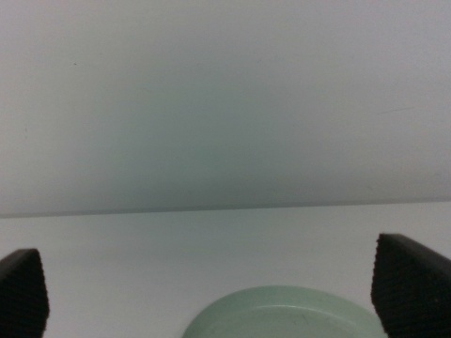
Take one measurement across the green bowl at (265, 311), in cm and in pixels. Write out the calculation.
Actual size ≈ 15.6 cm
Edge pixels: (201, 312), (368, 312)
Apparent size = 368 - 201 = 167 px
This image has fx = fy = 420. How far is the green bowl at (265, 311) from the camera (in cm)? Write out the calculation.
Distance = focal length × actual size / apparent size = 420 × 15.6 / 167 = 39.2 cm
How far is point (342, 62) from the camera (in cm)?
61.0
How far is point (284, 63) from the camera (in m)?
0.608
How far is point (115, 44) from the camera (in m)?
0.590
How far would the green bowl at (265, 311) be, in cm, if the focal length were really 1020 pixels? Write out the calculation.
Distance = focal length × actual size / apparent size = 1020 × 15.6 / 167 = 95.3 cm
